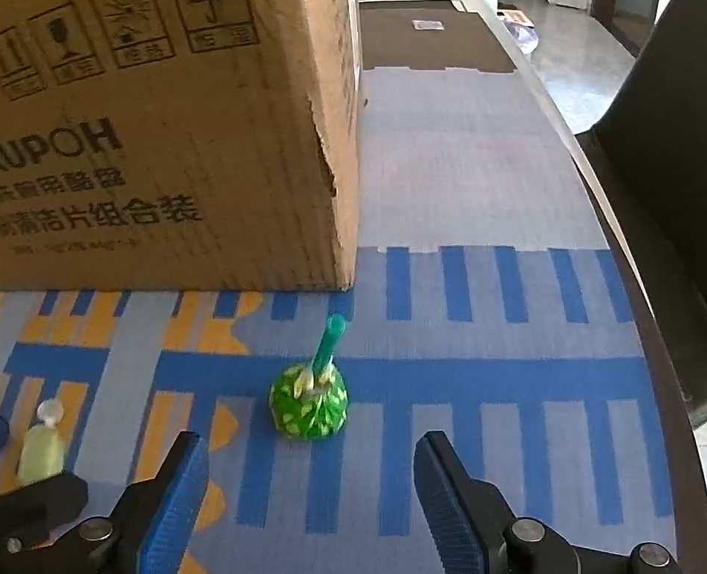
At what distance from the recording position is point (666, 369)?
15.0cm

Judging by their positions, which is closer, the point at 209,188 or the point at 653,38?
the point at 209,188

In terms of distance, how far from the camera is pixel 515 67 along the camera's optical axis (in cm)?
31.2

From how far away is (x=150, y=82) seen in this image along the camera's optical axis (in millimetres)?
103

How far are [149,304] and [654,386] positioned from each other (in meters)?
0.213

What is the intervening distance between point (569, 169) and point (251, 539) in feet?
0.763

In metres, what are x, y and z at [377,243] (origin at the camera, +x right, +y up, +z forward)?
(0.011, 0.019, 0.200)

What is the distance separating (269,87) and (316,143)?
22 mm

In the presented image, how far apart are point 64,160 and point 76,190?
0.047 ft

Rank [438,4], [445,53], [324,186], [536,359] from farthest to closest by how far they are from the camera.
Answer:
[438,4] > [445,53] > [536,359] > [324,186]

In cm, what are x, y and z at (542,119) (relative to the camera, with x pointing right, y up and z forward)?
(12.1, 10.7, 26.0)

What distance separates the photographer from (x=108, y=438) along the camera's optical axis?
148 millimetres

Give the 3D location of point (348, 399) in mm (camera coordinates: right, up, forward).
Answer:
(-1, -39, 155)

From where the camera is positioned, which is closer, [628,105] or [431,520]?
[431,520]

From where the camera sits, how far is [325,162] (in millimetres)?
127

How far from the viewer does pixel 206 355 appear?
0.557ft

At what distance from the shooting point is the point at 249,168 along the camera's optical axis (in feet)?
0.423

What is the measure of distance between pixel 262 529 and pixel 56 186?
0.137 meters

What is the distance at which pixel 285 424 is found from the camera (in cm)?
13.5

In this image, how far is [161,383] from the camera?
0.163 metres

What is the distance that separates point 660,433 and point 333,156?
15.1cm

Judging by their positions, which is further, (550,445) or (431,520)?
(550,445)

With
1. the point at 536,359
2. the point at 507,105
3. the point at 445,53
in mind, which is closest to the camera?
the point at 536,359
